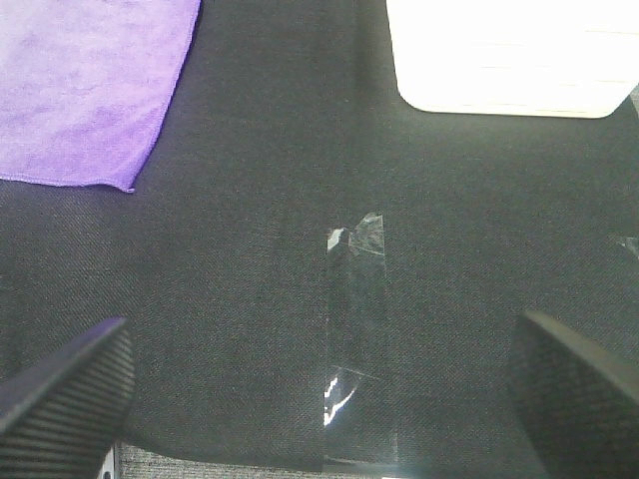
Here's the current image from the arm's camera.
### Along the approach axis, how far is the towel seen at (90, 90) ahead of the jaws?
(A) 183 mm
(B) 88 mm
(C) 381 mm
(C) 381 mm

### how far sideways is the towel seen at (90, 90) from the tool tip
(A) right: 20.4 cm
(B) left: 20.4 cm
(B) left: 20.4 cm

